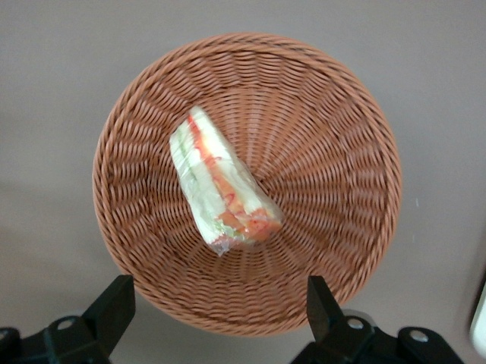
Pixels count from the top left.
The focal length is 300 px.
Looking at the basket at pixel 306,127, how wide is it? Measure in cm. 28.9 centimeters
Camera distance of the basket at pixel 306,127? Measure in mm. 307 millimeters
